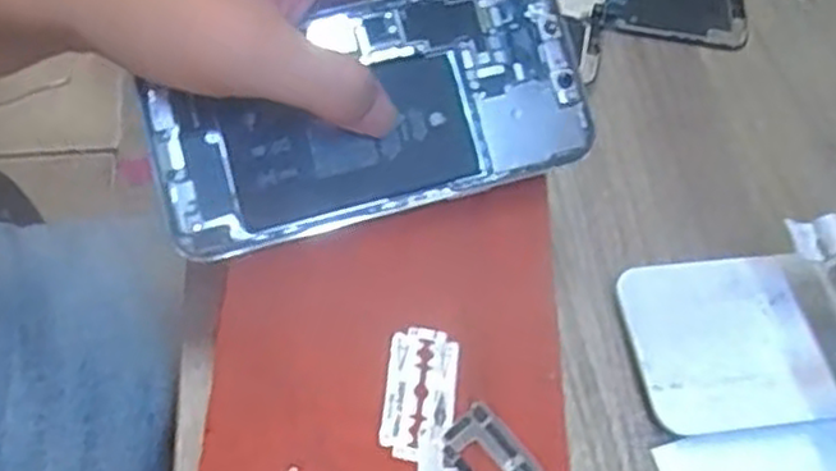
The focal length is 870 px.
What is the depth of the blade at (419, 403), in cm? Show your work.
Endpoints: (428, 328), (411, 462)
Actual size ≈ 4.3 cm
Apparent size = √((428 - 411)² + (462 - 328)²) = 135 px
Depth = focal length · actual size / apparent size = 870 · 4.3 / 135 = 27.7 cm
